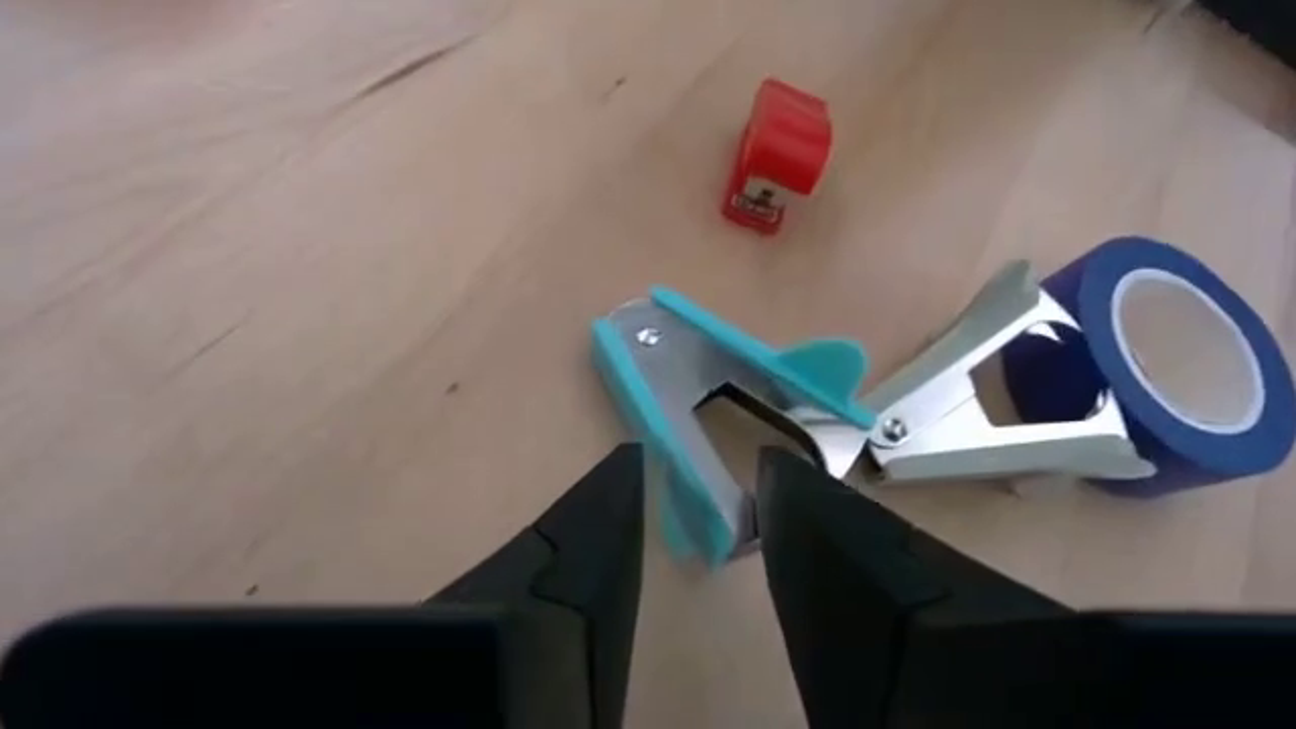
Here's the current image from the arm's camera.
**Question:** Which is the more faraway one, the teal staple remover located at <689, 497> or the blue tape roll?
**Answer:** The blue tape roll

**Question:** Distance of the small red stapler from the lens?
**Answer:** 6in

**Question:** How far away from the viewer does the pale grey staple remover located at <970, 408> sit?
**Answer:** 5in

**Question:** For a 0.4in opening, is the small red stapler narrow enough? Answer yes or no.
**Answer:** No

